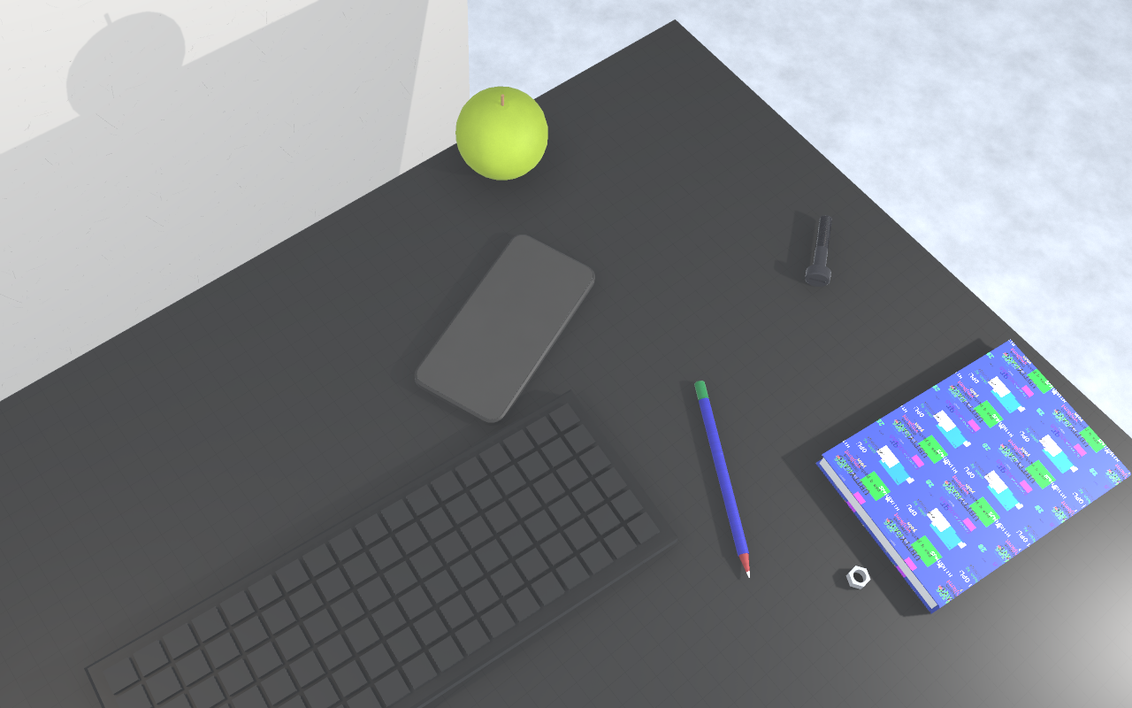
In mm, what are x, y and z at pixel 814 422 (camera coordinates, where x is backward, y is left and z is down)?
(-765, -181, 50)

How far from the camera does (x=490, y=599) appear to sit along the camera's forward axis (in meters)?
0.672

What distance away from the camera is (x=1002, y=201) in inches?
64.51

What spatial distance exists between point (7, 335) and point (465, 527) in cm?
76.5

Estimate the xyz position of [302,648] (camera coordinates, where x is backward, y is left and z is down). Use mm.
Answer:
(-650, 163, 182)

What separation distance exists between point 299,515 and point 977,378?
494 mm

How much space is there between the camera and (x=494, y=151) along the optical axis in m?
0.798

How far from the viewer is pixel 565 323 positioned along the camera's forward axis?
0.782 metres

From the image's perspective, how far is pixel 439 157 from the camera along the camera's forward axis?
85.5 centimetres

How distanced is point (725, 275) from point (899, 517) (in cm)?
22.5

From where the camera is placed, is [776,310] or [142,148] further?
[142,148]

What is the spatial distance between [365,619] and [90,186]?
675 millimetres

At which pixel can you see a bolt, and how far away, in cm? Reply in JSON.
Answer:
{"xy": [819, 267], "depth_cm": 80.6}

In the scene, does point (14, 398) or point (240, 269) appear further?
point (240, 269)

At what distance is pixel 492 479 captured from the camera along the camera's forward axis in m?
0.713

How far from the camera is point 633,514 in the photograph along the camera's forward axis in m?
0.706

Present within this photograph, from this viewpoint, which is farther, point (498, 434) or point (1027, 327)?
point (1027, 327)

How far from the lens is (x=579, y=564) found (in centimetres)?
68.7

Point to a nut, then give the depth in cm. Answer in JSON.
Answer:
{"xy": [862, 573], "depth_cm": 71.0}
